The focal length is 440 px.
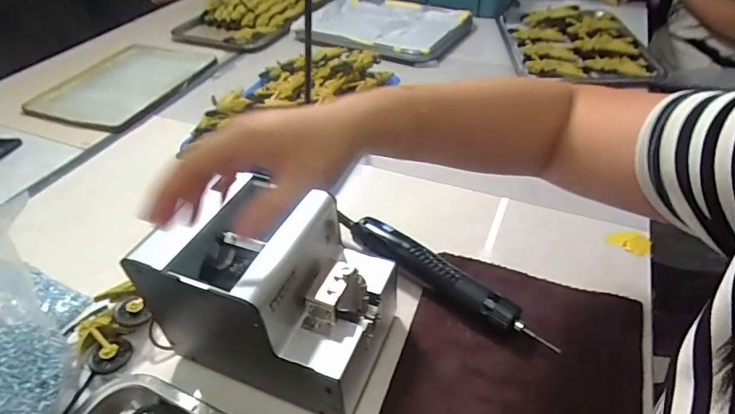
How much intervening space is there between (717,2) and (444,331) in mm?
1087

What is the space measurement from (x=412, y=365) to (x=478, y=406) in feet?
0.215

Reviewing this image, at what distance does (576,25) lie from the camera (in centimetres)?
90.9

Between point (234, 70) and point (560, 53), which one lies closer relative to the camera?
point (560, 53)

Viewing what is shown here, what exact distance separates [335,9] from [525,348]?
3.300ft

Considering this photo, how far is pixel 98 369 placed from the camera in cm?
41.0

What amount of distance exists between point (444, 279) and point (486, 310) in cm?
5.1

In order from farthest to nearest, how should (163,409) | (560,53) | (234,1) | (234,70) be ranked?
(234,1) → (234,70) → (560,53) → (163,409)

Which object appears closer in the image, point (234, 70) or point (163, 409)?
point (163, 409)

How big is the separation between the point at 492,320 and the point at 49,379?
373 mm

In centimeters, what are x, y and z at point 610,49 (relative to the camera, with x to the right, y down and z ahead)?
(46.3, -30.0, 84.4)

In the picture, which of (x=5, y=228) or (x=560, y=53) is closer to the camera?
(x=5, y=228)

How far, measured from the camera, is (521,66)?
86.5 cm

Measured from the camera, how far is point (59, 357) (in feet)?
1.168

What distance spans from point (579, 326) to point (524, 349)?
75mm

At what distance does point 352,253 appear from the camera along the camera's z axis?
415 millimetres

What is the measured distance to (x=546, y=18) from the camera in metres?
0.970

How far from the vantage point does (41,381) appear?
0.341 m

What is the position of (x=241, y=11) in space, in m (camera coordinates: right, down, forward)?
(-0.308, -0.479, 1.083)

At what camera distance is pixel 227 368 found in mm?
401

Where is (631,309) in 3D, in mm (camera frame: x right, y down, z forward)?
(267, 104, 445)

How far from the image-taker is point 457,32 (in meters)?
0.975

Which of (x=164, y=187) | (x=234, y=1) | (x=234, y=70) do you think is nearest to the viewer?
(x=164, y=187)
